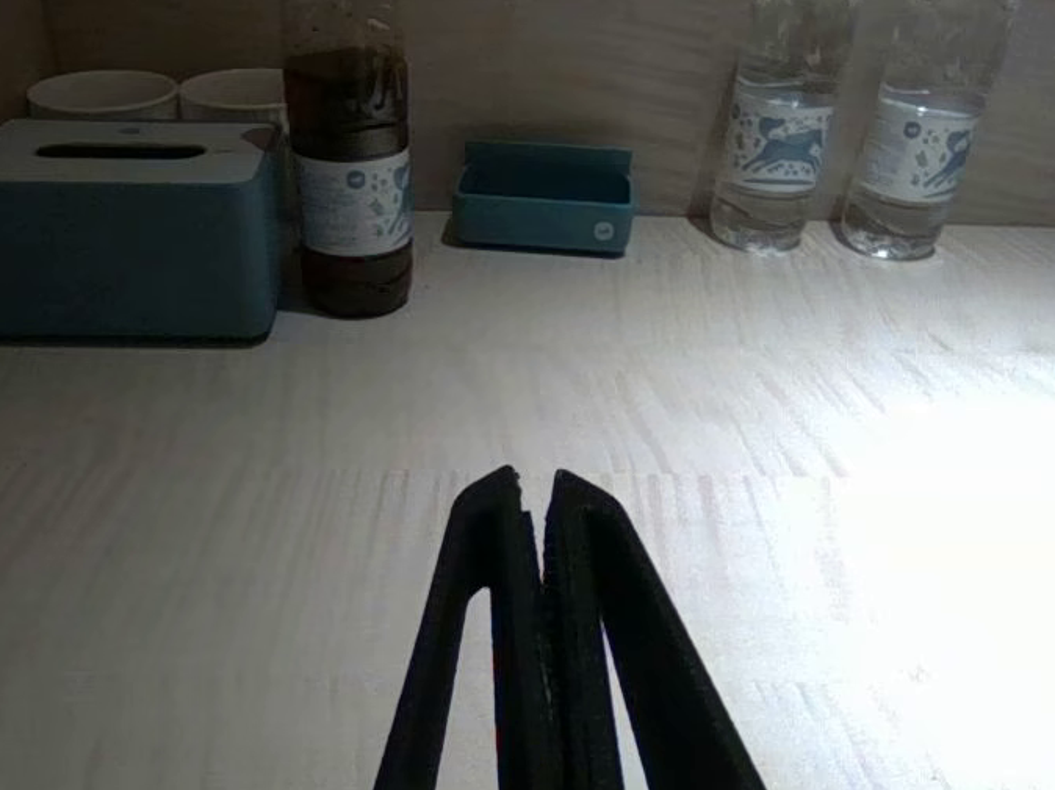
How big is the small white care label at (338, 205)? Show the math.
Physical size ≈ 5.9 cm
Edges: (301, 207), (409, 202)
Apparent size = sqrt((409 - 301)^2 + (207 - 202)^2) = 108 px
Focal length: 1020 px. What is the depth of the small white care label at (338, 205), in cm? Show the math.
Distance from the camera = focal length * physical size / apparent size = 1020 * 5.9 / 108 = 55.7 cm
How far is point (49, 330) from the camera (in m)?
0.55
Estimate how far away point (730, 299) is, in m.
0.62
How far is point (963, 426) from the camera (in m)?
0.51
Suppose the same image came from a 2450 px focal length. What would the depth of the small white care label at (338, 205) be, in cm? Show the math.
Distance from the camera = focal length * physical size / apparent size = 2450 * 5.9 / 108 = 133.8 cm
